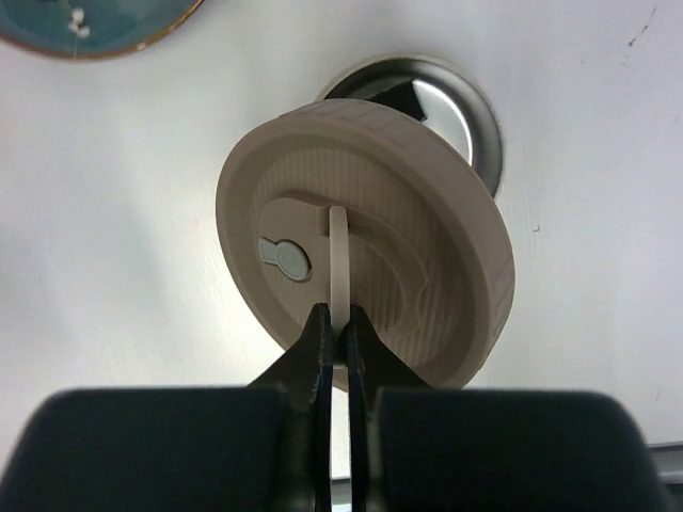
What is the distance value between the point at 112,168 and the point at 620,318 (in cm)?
37.3

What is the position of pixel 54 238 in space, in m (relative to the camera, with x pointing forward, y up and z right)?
(0.304, 0.016, -0.214)

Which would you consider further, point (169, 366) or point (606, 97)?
point (169, 366)

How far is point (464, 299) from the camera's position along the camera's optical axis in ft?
0.427

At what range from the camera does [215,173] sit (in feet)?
0.931

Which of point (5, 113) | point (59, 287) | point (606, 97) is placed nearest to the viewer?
point (606, 97)

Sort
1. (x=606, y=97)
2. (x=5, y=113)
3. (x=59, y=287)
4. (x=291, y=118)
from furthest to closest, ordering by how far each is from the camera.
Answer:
1. (x=59, y=287)
2. (x=5, y=113)
3. (x=606, y=97)
4. (x=291, y=118)

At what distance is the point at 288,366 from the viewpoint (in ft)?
0.296

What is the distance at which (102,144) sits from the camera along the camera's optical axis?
0.283m

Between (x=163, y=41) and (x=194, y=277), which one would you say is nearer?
(x=163, y=41)

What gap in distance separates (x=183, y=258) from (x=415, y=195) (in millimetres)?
230

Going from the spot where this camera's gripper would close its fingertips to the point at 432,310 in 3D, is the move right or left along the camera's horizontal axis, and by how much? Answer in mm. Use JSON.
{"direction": "right", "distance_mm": 31}

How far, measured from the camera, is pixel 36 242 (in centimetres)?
30.6

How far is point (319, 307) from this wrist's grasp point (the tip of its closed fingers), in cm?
1.3

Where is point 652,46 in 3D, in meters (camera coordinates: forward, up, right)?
(0.247, 0.128, 0.183)

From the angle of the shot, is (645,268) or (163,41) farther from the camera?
(645,268)

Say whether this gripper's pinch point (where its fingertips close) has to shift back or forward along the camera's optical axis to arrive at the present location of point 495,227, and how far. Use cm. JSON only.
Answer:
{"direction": "back", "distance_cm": 2.3}

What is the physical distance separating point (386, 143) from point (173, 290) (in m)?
0.247

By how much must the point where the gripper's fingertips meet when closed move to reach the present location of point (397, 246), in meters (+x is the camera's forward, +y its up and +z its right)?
(-0.017, 0.024, 0.018)

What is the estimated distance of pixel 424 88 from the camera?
261 mm

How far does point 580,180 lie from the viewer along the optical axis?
0.889 feet

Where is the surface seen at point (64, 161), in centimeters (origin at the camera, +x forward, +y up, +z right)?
(28.7, 6.9, -19.6)

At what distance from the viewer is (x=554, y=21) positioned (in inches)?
9.69

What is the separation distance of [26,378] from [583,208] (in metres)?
0.446

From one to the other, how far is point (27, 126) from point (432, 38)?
276 mm

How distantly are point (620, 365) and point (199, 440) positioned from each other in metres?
0.355

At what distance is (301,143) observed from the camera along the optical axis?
0.128 meters
